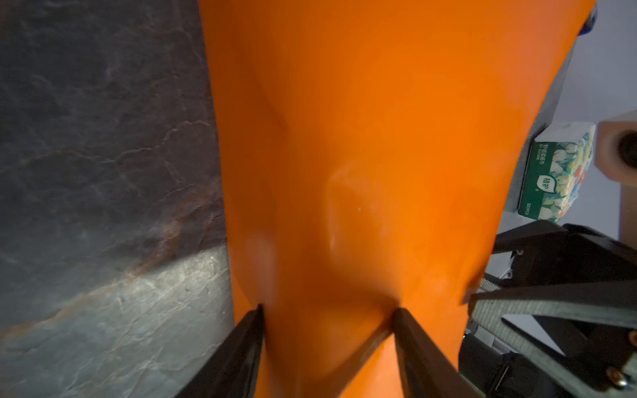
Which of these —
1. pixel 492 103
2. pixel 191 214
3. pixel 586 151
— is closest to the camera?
pixel 492 103

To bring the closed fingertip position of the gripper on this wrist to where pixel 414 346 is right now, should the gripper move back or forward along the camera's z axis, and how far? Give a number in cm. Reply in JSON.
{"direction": "back", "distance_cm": 1.7}

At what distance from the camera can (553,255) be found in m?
0.16

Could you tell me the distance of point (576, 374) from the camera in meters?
0.11

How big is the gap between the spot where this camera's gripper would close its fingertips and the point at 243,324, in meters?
0.03

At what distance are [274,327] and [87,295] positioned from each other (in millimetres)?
82

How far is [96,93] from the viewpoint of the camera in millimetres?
80

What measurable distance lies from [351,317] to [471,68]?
8.2 cm

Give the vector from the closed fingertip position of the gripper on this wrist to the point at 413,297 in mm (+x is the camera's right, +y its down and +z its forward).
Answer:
(40, -10, 3)

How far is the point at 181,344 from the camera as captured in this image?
0.398 feet

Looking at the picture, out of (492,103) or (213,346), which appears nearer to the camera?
(492,103)

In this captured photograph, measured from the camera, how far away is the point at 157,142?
0.306 ft

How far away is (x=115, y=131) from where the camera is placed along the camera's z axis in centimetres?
8.6

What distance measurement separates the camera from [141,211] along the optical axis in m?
0.10

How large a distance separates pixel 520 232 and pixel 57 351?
0.858 ft

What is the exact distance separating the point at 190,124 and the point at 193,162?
16 millimetres

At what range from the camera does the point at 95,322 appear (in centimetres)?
9.7

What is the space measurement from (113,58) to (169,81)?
0.055 ft

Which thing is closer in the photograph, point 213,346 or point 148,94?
point 148,94

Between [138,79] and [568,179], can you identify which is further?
[568,179]

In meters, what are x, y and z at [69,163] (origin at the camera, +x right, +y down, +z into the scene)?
(-0.091, -0.011, 0.081)

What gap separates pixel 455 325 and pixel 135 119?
19.0 centimetres

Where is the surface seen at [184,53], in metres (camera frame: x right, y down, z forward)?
(-0.056, -0.054, 0.091)

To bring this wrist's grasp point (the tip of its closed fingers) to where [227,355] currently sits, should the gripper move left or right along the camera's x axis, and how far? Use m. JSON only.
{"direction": "left", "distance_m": 0.027}

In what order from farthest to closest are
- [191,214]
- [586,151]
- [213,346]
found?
[586,151], [213,346], [191,214]

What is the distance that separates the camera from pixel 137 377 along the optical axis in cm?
11.3

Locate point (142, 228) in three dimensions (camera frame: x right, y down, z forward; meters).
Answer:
(-0.079, 0.013, 0.098)
